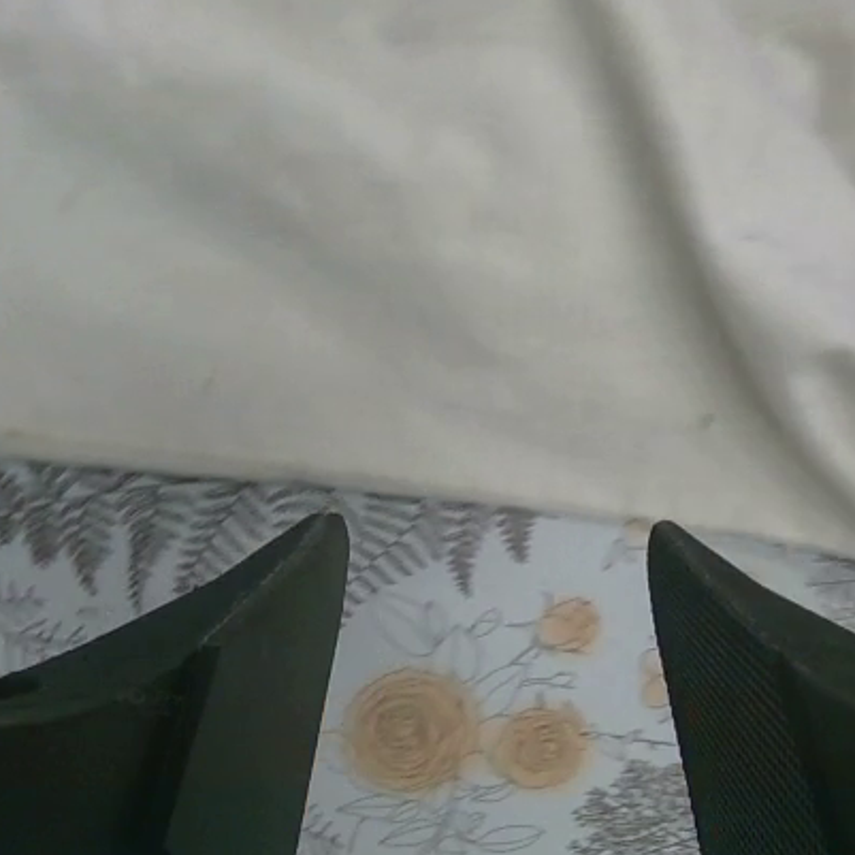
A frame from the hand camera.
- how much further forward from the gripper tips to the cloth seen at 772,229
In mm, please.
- It's 86 millimetres.
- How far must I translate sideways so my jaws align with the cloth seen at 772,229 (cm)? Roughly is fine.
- Just about 7 centimetres to the right.
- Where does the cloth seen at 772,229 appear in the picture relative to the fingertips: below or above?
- In the picture, the cloth seen at 772,229 is above the fingertips.
